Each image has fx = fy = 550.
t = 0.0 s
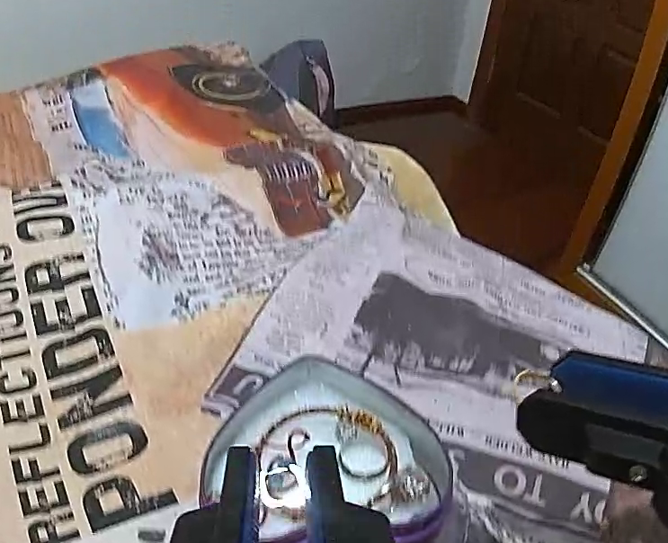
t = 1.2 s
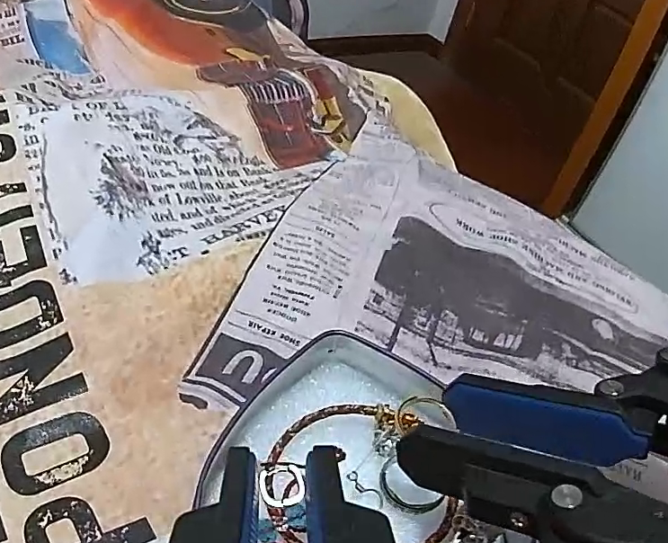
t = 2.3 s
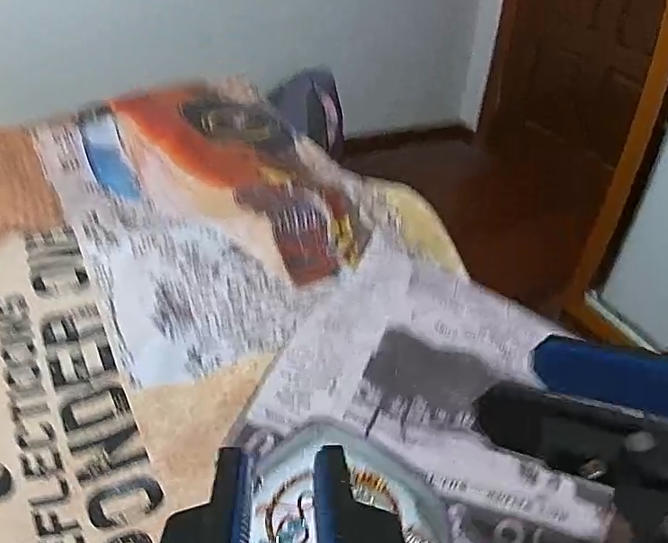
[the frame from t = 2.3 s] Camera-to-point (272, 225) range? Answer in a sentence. The distance from the camera to point (272, 225) comes out to 48.9 cm.
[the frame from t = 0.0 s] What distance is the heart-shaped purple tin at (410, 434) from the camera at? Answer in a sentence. The distance from the camera to the heart-shaped purple tin at (410, 434) is 22.8 cm.
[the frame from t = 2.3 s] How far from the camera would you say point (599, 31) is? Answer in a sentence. In camera coordinates, point (599, 31) has a depth of 162.9 cm.
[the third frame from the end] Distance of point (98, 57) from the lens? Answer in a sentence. The distance from the camera to point (98, 57) comes out to 128.9 cm.
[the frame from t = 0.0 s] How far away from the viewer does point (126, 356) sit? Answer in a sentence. Point (126, 356) has a depth from the camera of 27.7 cm.
